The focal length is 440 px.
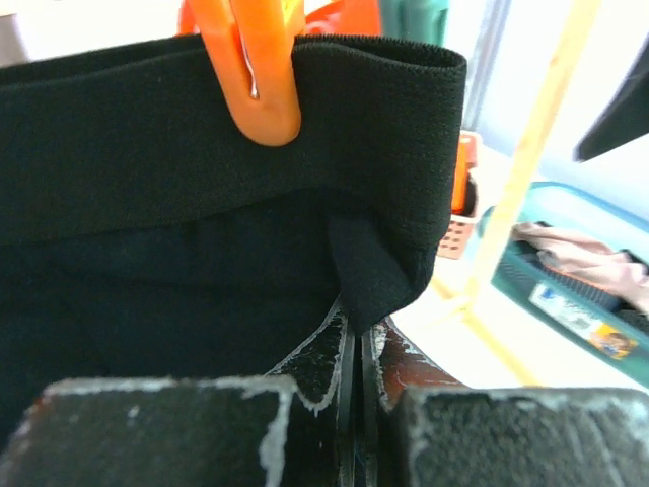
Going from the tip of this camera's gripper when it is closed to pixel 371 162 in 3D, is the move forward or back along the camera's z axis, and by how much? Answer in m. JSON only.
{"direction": "back", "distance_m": 0.049}

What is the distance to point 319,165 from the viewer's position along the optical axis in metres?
0.111

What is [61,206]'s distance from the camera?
0.134 meters

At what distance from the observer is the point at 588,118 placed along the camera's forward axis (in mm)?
789

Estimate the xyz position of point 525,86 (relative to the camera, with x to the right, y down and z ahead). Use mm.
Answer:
(415, -324, 865)

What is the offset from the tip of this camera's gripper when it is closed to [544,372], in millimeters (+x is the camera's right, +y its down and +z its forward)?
(253, 137, 356)

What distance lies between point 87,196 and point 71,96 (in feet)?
0.090

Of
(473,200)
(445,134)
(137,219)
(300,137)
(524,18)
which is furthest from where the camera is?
(524,18)

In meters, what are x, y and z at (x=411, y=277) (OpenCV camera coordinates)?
(0.022, 0.008, 0.108)

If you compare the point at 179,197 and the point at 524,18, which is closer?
the point at 179,197

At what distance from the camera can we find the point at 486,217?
0.603 meters

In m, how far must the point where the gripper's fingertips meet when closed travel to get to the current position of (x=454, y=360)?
0.412

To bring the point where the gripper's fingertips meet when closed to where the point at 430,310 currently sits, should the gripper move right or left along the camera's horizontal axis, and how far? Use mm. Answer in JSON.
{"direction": "right", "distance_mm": 129}

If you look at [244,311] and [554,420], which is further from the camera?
[244,311]

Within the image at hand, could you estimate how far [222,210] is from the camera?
12.7 cm

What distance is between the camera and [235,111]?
10.5 cm

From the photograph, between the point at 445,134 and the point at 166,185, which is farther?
the point at 166,185

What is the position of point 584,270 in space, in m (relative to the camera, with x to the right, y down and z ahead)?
(0.351, 0.036, 0.558)

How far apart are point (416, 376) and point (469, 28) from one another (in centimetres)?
94.5

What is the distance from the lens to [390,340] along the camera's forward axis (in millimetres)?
97

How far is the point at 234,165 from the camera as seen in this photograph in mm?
119

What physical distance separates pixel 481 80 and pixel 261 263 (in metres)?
0.940

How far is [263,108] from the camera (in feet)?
0.336

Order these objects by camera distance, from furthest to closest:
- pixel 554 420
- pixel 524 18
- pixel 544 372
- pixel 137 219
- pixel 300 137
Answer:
pixel 524 18 > pixel 544 372 > pixel 137 219 > pixel 300 137 > pixel 554 420

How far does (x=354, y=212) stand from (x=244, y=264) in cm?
4.3

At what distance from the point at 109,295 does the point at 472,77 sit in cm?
95.9

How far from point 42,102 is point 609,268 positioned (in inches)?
24.56
